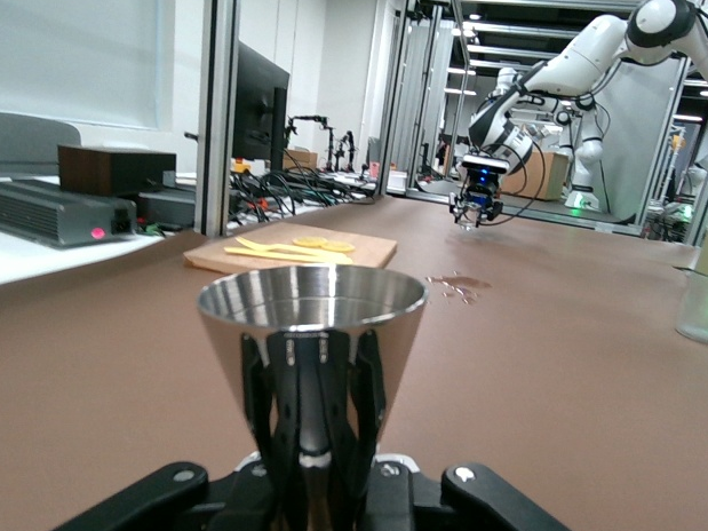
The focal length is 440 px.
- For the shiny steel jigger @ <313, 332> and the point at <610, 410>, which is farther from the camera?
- the point at <610, 410>
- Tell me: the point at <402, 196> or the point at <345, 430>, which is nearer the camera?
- the point at <345, 430>
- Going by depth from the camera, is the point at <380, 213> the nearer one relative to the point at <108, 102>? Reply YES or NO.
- YES
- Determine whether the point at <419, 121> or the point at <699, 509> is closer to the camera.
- the point at <699, 509>
